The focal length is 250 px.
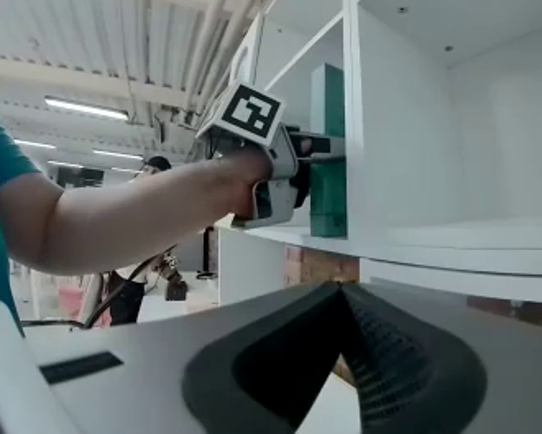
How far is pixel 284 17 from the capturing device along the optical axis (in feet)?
1.981

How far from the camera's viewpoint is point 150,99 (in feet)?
10.542

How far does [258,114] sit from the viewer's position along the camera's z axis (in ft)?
0.841

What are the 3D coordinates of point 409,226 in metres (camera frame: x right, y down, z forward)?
(0.155, 0.015, 0.255)

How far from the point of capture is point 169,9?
1.707 meters

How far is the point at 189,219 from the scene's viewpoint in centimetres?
27.7

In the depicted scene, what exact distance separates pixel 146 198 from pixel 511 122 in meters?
0.492

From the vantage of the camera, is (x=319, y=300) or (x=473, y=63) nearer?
(x=319, y=300)

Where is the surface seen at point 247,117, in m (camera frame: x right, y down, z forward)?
(-0.028, -0.103, 0.253)

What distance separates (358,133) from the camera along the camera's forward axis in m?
0.239

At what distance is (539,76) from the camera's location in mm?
182

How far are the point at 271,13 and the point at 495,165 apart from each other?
2.372 ft

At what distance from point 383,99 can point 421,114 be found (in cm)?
8.0

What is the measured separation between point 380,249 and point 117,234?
0.258 metres

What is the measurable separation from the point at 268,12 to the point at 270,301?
2.649 ft

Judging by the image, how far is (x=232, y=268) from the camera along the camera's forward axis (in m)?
0.895

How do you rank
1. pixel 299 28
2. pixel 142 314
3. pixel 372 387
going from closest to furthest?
pixel 372 387 → pixel 299 28 → pixel 142 314

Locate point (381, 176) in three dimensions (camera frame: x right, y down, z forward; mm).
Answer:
(115, -40, 241)

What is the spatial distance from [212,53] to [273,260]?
2.256 metres

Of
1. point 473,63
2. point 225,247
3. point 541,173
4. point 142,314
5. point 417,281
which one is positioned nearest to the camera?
point 417,281

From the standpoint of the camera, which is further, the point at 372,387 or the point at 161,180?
the point at 161,180

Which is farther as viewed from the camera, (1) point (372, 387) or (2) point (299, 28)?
(2) point (299, 28)

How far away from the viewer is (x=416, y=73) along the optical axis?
27.5cm
